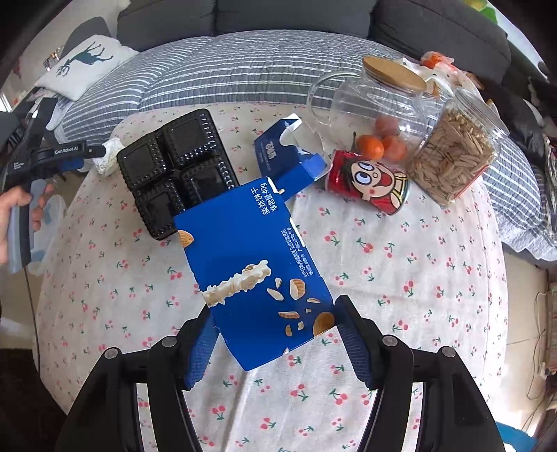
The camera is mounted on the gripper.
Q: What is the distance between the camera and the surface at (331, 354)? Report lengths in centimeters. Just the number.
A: 17.0
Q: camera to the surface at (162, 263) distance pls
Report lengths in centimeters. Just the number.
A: 20.9
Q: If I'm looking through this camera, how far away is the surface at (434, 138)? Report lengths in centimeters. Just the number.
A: 18.9
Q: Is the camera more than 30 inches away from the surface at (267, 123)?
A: No
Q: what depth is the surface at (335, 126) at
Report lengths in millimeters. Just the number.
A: 253
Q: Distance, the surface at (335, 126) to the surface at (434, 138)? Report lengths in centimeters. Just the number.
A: 13.5
